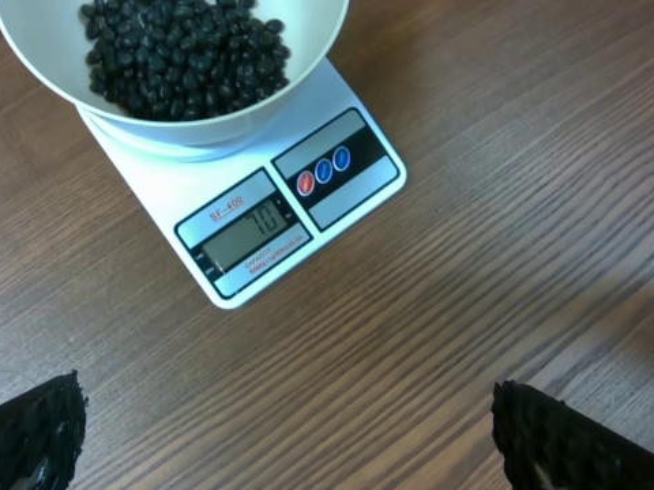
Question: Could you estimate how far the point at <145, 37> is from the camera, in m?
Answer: Roughly 0.237 m

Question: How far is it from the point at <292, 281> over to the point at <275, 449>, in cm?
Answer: Roughly 10.5 cm

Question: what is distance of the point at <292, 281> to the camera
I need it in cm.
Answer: Roughly 28.8 cm

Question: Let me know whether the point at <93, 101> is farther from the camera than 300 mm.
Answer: Nope

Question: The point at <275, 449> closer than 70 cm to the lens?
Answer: Yep

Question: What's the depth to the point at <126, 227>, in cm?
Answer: Roughly 27.7 cm

